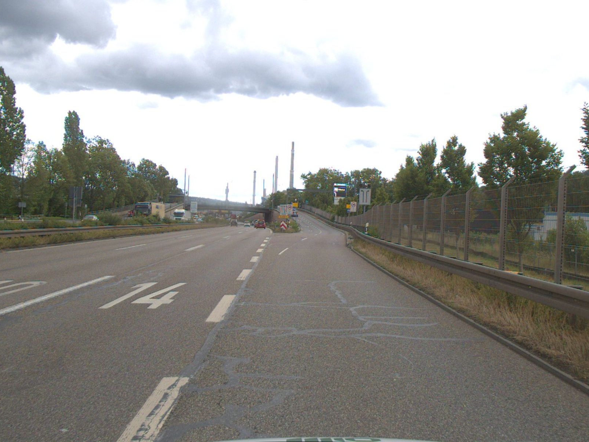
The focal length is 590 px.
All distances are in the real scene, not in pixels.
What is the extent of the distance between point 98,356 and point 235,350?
147cm

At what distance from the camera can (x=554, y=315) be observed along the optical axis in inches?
316

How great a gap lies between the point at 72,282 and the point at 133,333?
679 centimetres

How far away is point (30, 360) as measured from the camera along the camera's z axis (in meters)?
6.13

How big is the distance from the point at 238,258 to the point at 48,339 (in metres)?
15.2

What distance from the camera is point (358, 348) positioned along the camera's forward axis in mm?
6840

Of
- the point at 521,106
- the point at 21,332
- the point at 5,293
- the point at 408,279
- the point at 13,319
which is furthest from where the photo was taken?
the point at 521,106

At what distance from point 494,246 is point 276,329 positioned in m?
6.45

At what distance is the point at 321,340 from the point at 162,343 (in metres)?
1.93

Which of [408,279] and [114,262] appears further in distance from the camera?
[114,262]

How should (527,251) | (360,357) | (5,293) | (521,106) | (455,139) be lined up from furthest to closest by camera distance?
(455,139), (521,106), (5,293), (527,251), (360,357)

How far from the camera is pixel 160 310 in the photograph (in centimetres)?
944

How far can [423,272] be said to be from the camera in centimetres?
1494

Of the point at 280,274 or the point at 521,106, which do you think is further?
the point at 521,106

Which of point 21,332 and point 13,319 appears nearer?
point 21,332

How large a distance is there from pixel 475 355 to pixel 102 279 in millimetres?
10027

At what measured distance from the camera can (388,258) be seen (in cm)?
2082

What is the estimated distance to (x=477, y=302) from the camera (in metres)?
9.86

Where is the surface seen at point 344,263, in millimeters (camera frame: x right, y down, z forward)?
(1705, 1392, 20193)

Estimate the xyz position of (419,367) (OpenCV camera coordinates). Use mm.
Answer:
(1289, 1431, 6107)

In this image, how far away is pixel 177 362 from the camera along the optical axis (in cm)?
615

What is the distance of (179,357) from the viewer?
6358mm

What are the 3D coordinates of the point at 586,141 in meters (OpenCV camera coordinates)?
(5.85, -1.53, 11.83)
